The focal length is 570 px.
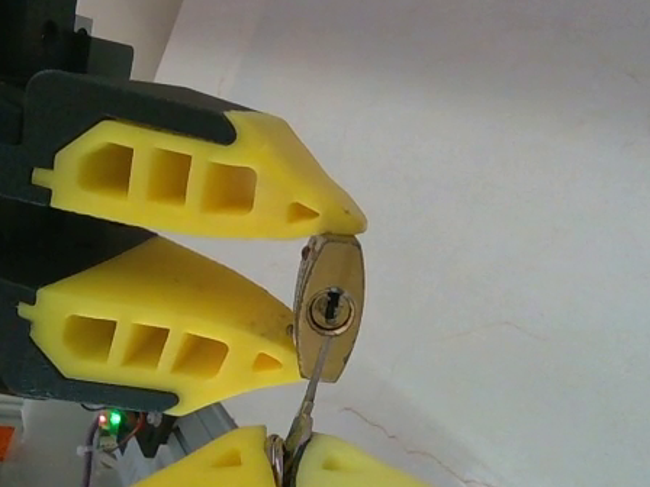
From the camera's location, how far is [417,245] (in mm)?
291

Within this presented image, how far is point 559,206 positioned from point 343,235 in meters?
0.151

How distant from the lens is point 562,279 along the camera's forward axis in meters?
0.229

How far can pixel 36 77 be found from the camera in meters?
0.100

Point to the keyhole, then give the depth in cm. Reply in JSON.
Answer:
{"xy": [328, 307], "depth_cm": 11.4}

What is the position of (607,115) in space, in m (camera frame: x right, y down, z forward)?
(0.110, -0.050, 0.233)

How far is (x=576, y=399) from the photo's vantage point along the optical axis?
0.212 meters

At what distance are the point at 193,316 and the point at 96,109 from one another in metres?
0.047

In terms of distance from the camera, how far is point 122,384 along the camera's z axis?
12.4 centimetres

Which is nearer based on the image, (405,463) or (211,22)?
(405,463)

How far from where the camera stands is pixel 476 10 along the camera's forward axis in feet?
0.991

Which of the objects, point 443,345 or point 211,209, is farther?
point 443,345

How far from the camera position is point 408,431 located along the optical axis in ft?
0.866

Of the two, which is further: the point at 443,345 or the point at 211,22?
the point at 211,22

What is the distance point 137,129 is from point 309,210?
0.038m

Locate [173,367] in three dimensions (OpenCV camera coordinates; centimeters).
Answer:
(-3.4, 2.8, 12.3)

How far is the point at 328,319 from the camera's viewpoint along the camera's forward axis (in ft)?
0.374
